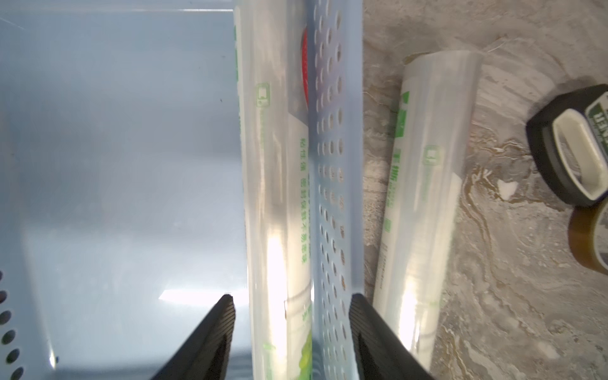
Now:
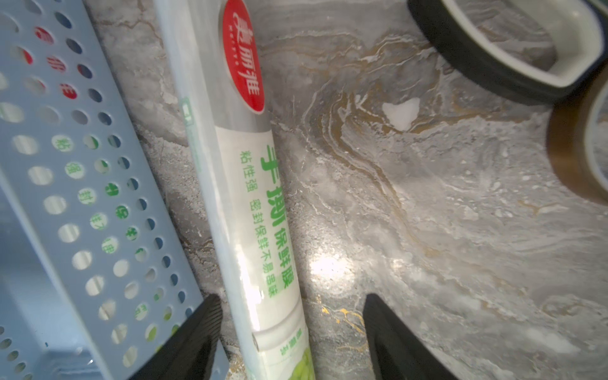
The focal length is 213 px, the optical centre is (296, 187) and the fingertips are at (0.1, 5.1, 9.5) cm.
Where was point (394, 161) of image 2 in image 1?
[495, 218]
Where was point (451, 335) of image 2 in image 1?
[497, 346]
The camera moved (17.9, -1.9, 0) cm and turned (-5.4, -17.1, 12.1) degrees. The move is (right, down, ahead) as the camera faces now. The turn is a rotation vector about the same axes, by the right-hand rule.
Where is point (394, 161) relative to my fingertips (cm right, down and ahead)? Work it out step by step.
In image 1: (495, 218)
Lens distortion: small
Without the rotation = (495, 218) rotated by (5.4, 17.1, -12.1) degrees = (668, 136)
Disparity in x = 668 − 394 = 274 px
Pixels from centre = 668 − 296 = 372 px
Depth = (focal length × move right − pixels from centre × move ahead) / disparity = (213 × 17.9 − 372 × 0) / 274 = (3812.7 − 0) / 274 = 3812.7 / 274 = 13.9 cm
Right of the camera = (x − centre x) × depth / focal length = (394 − 296) × 13.9 / 213 = 6.4 cm
Down from the camera = (y − centre y) × depth / focal length = (161 − 187) × 13.9 / 213 = -1.7 cm
From the fingertips = (right, down, depth) − fingertips = (6.4, -1.7, 13.9) − (0.1, 5.1, 9.5) = (6.3, -6.8, 4.4) cm
If I closed now, would that point be between the fingertips? no
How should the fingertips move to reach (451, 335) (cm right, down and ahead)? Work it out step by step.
In image 1: (497, 346)
Lens distortion: small
Without the rotation = (497, 346) rotated by (5.4, 17.1, -12.1) degrees = (693, 313)
Disparity in x = 693 − 451 = 242 px
Pixels from centre = 693 − 296 = 397 px
Depth = (focal length × move right − pixels from centre × move ahead) / disparity = (213 × 17.9 − 397 × 0) / 242 = (3812.7 − 0) / 242 = 3812.7 / 242 = 15.8 cm
Right of the camera ≈ 11.6 cm
Down from the camera ≈ 10.3 cm
From the fingertips = (right, down, depth) − fingertips = (11.6, 10.3, 15.8) − (0.1, 5.1, 9.5) = (11.5, 5.2, 6.3) cm
If I closed now, would that point be between the fingertips? no
